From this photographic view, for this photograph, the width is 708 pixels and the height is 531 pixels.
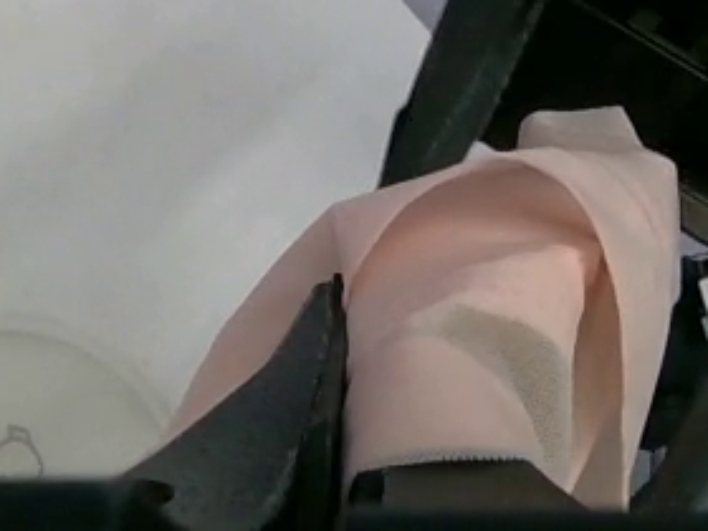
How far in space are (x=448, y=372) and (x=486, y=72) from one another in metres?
0.098

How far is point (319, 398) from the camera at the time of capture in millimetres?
100

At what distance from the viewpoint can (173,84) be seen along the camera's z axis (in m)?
0.565

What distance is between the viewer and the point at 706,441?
18.2 centimetres

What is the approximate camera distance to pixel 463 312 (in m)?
0.114

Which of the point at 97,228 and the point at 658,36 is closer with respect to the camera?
the point at 658,36

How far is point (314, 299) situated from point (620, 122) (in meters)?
0.103

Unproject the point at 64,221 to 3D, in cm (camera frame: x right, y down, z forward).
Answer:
(-13.8, -2.2, 48.0)

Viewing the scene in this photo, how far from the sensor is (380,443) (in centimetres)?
8.9

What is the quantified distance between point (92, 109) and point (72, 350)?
5.41 inches

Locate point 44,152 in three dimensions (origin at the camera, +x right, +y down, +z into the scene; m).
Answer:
(-0.151, -0.056, 0.491)

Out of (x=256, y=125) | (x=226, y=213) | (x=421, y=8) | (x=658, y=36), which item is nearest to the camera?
(x=658, y=36)

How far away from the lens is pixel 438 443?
0.291 feet

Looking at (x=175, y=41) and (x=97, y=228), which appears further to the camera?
(x=175, y=41)

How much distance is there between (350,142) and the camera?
64.3cm

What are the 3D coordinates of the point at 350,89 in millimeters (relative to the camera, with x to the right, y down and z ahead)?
(-2, -120, 668)

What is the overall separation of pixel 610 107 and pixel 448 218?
0.099m

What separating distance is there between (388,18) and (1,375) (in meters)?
0.425

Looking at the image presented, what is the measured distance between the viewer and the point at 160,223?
51.7 cm

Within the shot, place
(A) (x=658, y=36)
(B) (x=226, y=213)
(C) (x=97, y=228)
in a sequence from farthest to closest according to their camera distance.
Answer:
(B) (x=226, y=213) → (C) (x=97, y=228) → (A) (x=658, y=36)

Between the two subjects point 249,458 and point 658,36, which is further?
point 658,36

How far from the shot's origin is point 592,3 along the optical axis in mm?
208

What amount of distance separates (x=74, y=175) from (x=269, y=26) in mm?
203
